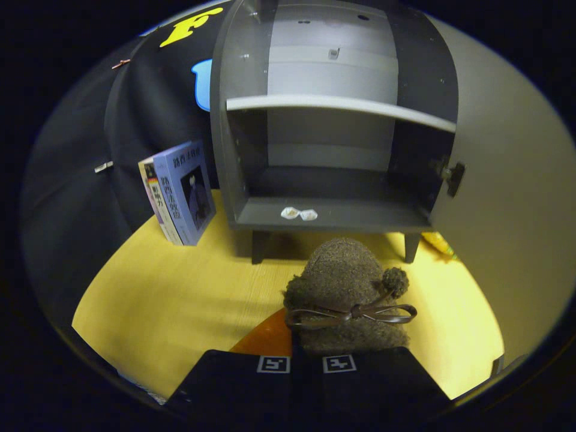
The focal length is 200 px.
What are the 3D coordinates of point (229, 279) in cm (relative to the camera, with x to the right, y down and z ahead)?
(-4.3, 5.2, 13.1)

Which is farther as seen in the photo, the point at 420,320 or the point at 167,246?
the point at 167,246

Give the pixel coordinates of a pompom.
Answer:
(395,280)

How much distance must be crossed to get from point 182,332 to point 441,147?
8.52 inches

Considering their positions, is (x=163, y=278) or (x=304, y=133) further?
(x=304, y=133)

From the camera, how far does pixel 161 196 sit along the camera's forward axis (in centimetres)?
13.5

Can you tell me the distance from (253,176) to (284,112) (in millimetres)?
90

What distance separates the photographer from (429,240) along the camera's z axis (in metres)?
0.144

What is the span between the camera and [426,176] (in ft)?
0.381

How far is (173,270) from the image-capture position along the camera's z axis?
13.7 cm

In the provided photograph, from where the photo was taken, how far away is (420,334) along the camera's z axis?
7.8 cm

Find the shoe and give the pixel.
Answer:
(347,281)

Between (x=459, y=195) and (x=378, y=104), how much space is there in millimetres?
70

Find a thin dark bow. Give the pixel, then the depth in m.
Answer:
(354, 314), 0.067 m

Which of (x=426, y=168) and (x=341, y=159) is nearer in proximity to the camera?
(x=426, y=168)

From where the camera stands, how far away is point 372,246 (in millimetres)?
155

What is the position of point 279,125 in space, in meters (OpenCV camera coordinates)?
(-0.010, -0.106, 0.182)

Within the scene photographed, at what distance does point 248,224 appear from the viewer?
0.111 meters

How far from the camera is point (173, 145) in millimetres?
242

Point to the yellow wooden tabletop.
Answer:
[170, 299]

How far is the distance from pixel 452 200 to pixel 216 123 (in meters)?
0.132
